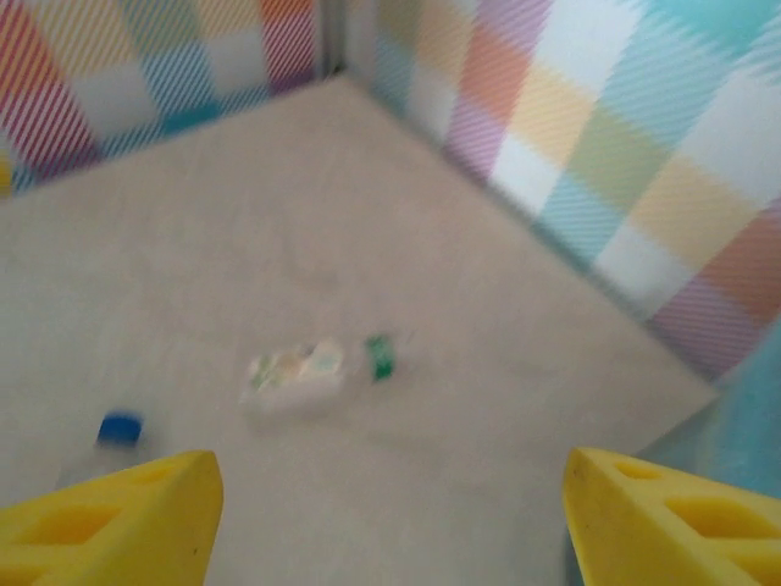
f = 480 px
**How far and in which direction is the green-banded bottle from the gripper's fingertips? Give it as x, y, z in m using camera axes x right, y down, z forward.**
(-0.063, 0.026, 0.310)

